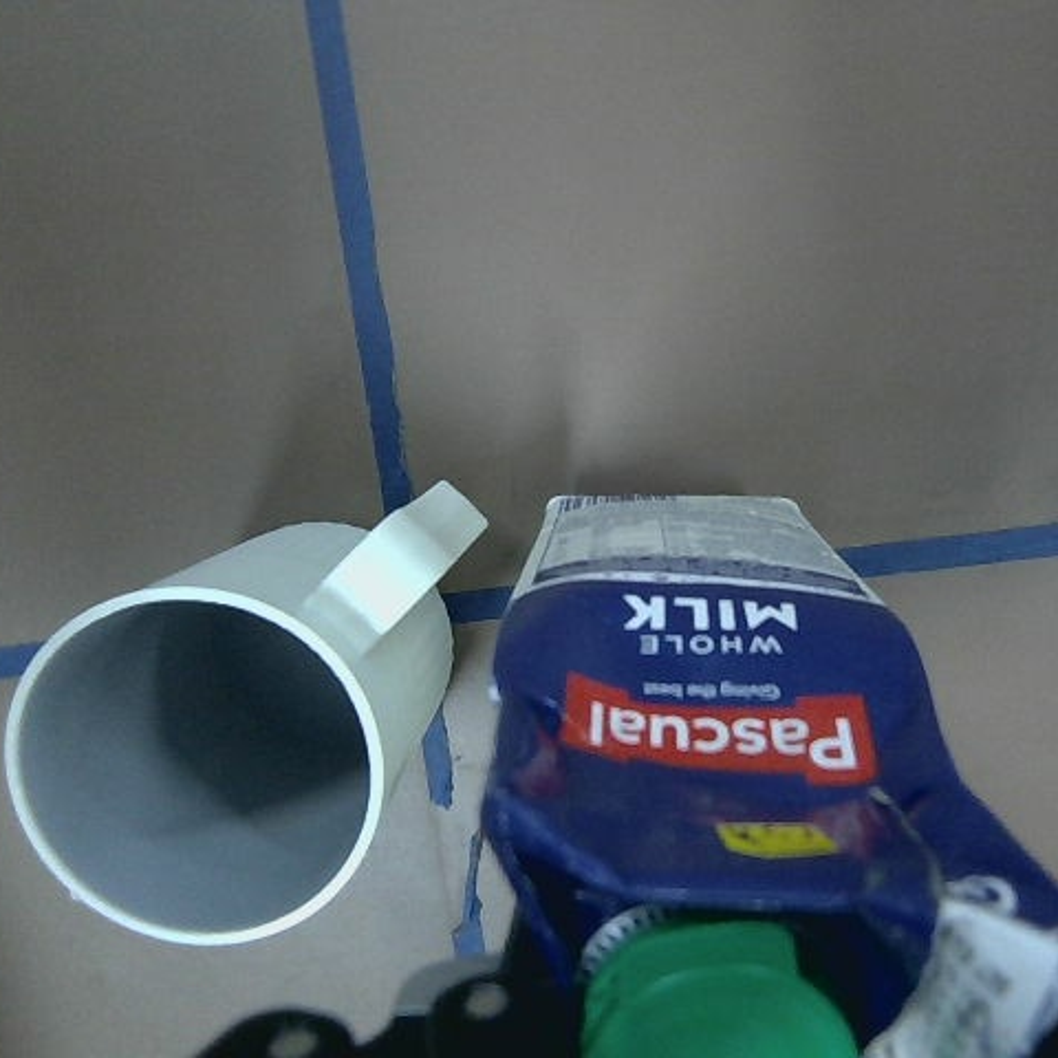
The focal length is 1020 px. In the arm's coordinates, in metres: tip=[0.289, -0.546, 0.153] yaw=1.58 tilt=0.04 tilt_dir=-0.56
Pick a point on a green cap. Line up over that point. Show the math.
Green cap: pixel (706, 981)
Spot straight below the gripper: (693, 654)
Offset right in the image ≈ -0.003 m
Offset up in the image ≈ 0.015 m, after correcting for the viewing angle (in raw pixels, the point is below the landing spot)
Image right, in the arm's axes = (cos(yaw), sin(yaw)) = (cos(1.58), sin(1.58)) = (-0.009, 1.000)
Image up, in the arm's axes = (-sin(yaw), cos(yaw)) = (-1.000, -0.009)
Move = offset right × image right + offset up × image up = -0.003 × (-0.009, 1.000) + 0.015 × (-1.000, -0.009) = (-0.015, -0.003) m
Goal = tip + move = (0.289, -0.546) + (-0.015, -0.003) = (0.274, -0.549) m
Length of the move = √((-0.015)² + (-0.003)²) = 0.015 m
Lined up before moving (within 0.02 m)? 0.015 < 0.02, so yes
